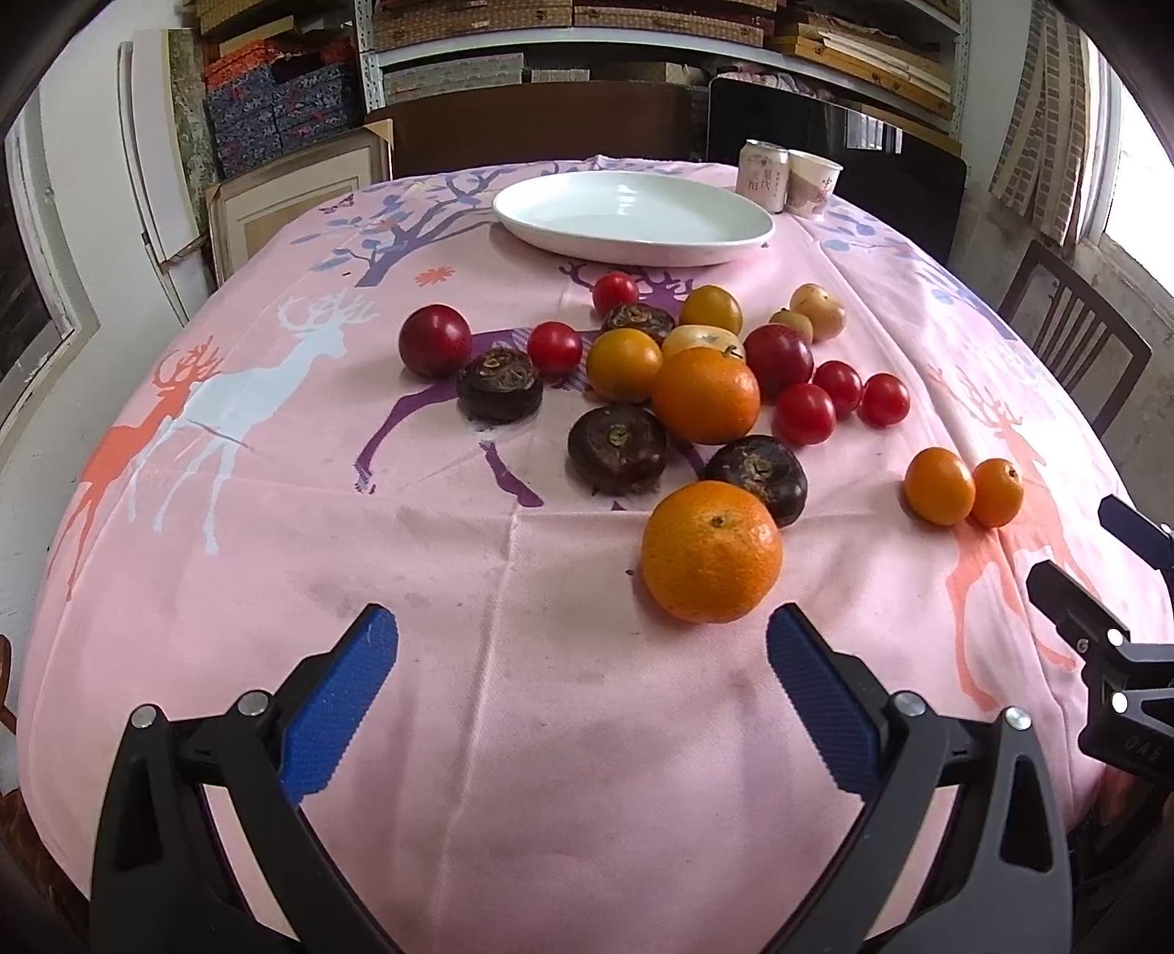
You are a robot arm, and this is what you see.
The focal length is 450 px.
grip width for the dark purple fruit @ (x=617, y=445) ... 3.9 centimeters
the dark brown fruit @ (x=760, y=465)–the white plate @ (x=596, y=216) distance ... 33.8 centimeters
